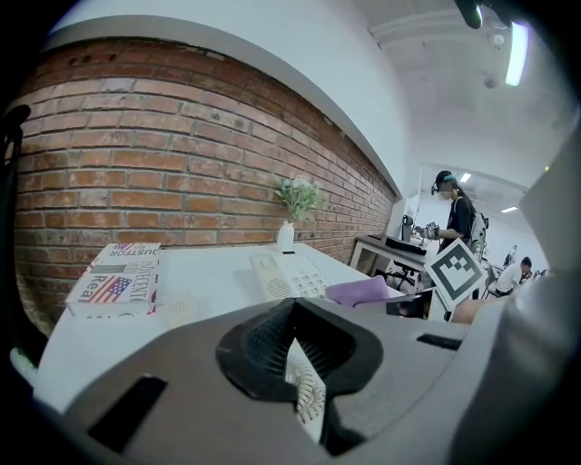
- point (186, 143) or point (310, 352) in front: Point (310, 352)
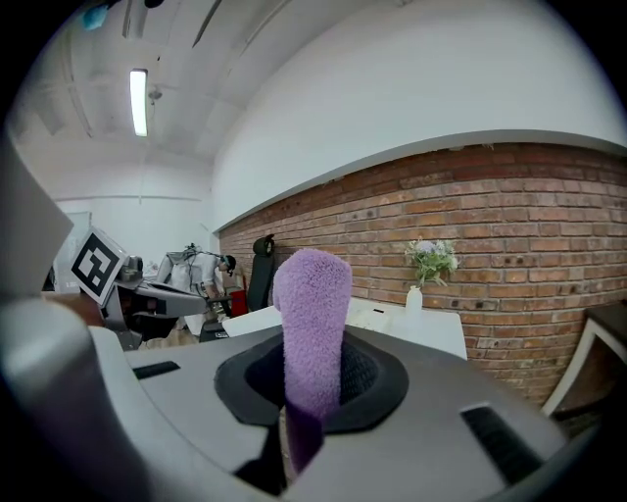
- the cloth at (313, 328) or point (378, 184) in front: The cloth at (313, 328)
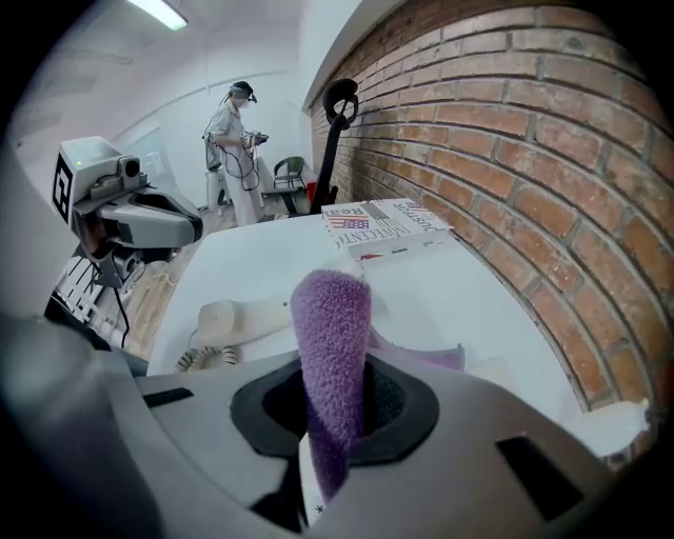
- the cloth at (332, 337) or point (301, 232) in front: The cloth at (332, 337)
